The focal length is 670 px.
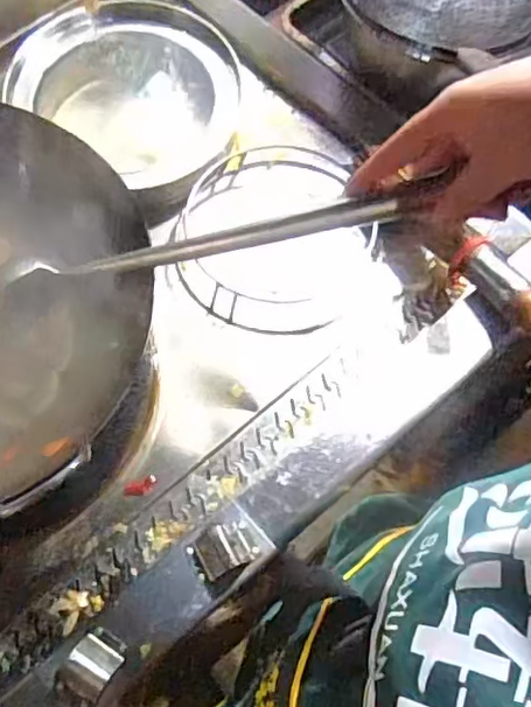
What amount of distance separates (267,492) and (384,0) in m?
0.706

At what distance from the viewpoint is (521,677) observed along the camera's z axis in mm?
234

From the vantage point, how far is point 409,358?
2.692 feet

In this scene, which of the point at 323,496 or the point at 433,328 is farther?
the point at 433,328

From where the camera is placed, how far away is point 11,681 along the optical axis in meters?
0.628

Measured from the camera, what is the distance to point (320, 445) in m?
0.733

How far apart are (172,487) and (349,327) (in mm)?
296

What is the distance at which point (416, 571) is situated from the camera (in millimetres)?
316

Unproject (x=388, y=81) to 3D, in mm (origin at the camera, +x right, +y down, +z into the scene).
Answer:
(155, -355, 970)

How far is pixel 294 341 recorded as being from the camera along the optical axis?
0.837 m

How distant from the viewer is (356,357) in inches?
32.70

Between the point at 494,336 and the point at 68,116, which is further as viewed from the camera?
the point at 68,116

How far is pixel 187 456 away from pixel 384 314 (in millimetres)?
308

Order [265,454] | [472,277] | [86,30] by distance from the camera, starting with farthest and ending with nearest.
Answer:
[86,30], [472,277], [265,454]

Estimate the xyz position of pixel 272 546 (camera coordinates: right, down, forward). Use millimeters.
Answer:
(6, 196, 669)

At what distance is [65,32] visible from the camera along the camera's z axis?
94.9 cm

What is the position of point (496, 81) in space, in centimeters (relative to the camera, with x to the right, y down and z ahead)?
(13.0, -15.4, 43.3)

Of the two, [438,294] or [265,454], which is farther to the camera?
[438,294]

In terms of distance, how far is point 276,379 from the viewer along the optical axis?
809 mm

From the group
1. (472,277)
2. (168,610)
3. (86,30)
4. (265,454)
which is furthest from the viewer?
(86,30)

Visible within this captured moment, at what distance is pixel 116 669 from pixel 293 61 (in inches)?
32.82

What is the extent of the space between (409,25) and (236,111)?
0.820 ft

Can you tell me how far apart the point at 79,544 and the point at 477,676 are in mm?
530
